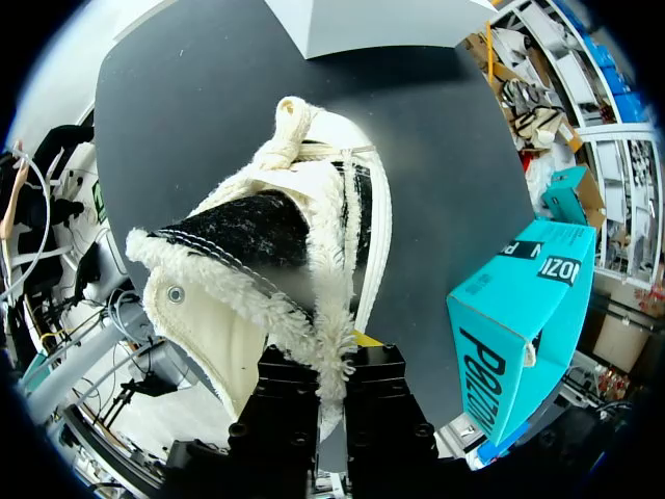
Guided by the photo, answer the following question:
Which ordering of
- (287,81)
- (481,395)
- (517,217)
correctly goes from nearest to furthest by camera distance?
(287,81), (481,395), (517,217)

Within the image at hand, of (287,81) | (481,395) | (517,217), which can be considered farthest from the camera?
(517,217)

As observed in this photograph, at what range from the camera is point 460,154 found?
0.852 feet

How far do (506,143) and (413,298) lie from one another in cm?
33.1

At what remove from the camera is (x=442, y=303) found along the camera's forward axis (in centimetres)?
28.8

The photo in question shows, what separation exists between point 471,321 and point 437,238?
123 millimetres

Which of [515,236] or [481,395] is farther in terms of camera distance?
[515,236]

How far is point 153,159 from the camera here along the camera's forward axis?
0.197m

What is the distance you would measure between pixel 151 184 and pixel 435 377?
0.541 metres

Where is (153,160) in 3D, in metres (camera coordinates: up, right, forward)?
(0.111, -0.233, 0.198)

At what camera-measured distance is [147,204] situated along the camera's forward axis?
0.205m

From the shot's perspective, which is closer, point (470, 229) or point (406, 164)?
point (406, 164)

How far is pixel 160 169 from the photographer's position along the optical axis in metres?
0.202

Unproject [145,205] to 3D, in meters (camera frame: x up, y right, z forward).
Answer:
(0.053, -0.242, 0.205)

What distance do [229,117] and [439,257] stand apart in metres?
0.325

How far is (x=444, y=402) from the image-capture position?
1.102ft

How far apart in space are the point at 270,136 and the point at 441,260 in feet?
0.884

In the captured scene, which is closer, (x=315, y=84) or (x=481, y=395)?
(x=315, y=84)

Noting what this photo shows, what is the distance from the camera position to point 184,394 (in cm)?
100.9

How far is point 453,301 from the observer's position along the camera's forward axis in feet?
0.889

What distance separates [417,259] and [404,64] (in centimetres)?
28.6

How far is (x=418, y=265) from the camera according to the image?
0.892ft

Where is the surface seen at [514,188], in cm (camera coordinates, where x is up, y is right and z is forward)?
(10.5, 33.3, 28.7)
